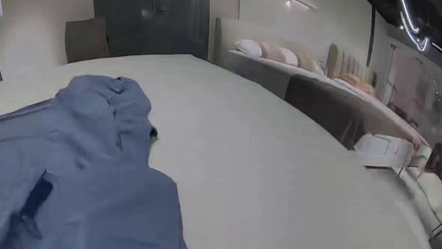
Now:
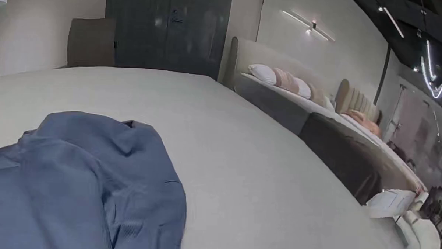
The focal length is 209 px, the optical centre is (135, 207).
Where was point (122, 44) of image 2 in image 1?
[114, 38]
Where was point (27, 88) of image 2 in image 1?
[43, 79]
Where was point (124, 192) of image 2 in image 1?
[118, 100]
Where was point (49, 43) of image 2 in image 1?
[47, 46]
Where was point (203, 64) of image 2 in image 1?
[192, 46]
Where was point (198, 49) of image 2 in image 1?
[186, 33]
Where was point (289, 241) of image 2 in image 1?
[217, 116]
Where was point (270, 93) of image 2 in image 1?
[259, 65]
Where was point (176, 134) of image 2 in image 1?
[151, 85]
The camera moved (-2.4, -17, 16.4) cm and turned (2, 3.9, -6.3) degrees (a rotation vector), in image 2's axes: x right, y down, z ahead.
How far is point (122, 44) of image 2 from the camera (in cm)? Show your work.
Match in image 1: (114, 38)
Lens distortion: too large to triangulate
Depth: about 194.2 cm
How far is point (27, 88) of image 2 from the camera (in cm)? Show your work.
Match in image 1: (43, 79)
Lens distortion: too large to triangulate
Depth: about 54.4 cm
